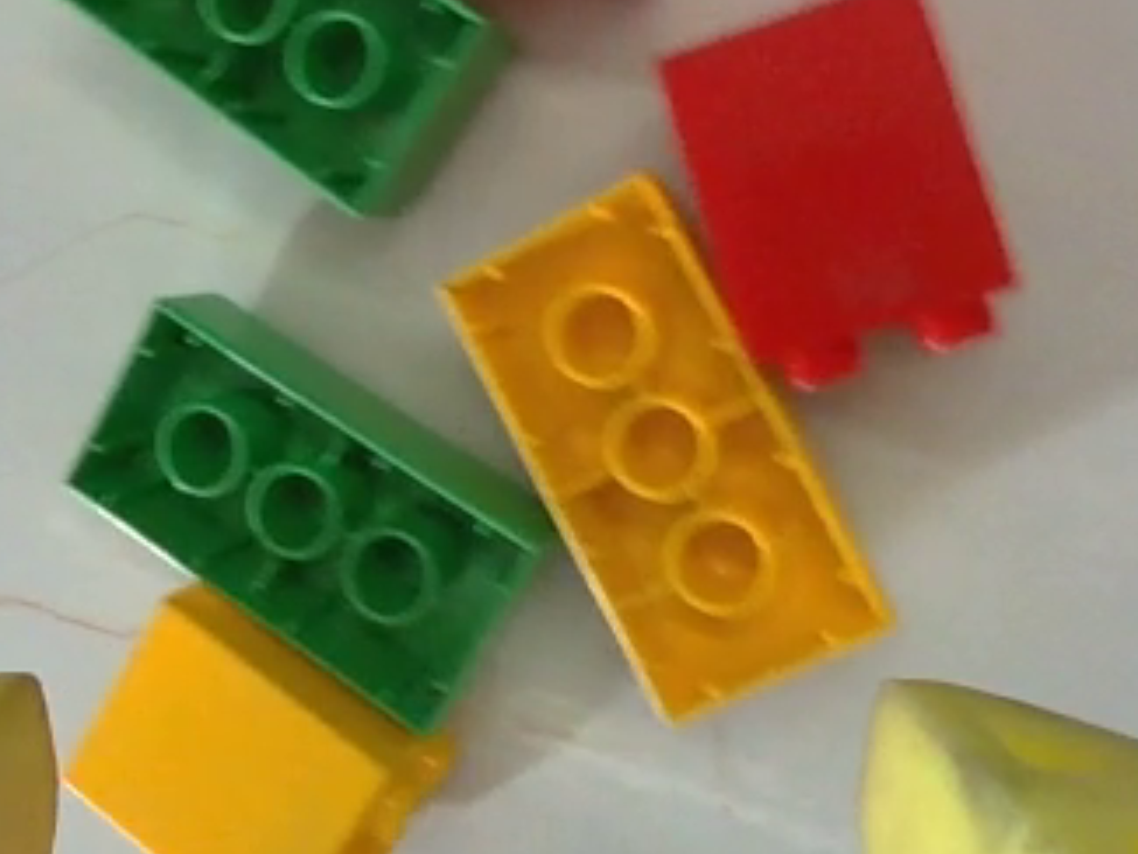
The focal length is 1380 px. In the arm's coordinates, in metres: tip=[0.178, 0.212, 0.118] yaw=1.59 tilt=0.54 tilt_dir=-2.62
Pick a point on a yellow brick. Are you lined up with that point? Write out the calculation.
Yellow brick: pixel (660, 442)
Going straight down, the gripper lands at: (644, 516)
Gap right in the picture: about 0.002 m
Gap up in the picture: about 0.010 m
Picture right, in the arm's axes = (cos(yaw), sin(yaw)) = (cos(1.59), sin(1.59)) = (-0.019, 1.000)
Picture up, in the arm's axes = (-sin(yaw), cos(yaw)) = (-1.000, -0.019)
Move = gap right * picture right + gap up * picture up = 0.002 * (-0.019, 1.000) + 0.010 * (-1.000, -0.019) = (-0.010, 0.002) m
Target = tip + move = (0.178, 0.212) + (-0.010, 0.002) = (0.168, 0.214) m
Length of the move = sqrt((-0.010)^2 + 0.002^2) = 0.010 m
Lined up (within 0.02 m)? 0.010 < 0.02, so yes
